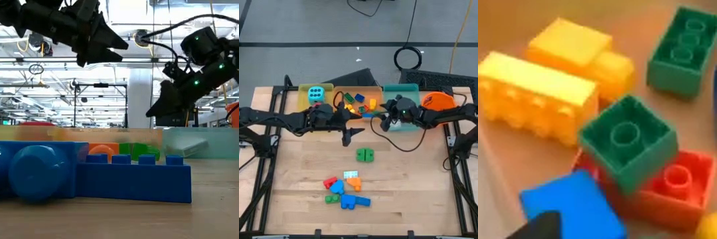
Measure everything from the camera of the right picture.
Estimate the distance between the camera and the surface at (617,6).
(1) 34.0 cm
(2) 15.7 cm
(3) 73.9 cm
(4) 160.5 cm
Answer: (1) 34.0 cm
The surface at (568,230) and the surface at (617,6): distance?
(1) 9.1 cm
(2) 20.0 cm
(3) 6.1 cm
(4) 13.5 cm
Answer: (2) 20.0 cm
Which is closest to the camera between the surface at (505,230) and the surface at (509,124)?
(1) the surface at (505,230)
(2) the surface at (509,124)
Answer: (1) the surface at (505,230)
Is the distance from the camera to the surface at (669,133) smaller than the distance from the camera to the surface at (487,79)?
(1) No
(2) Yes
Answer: (2) Yes
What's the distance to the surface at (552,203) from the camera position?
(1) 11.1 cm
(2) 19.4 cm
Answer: (2) 19.4 cm
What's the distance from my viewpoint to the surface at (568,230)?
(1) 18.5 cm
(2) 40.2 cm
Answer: (1) 18.5 cm
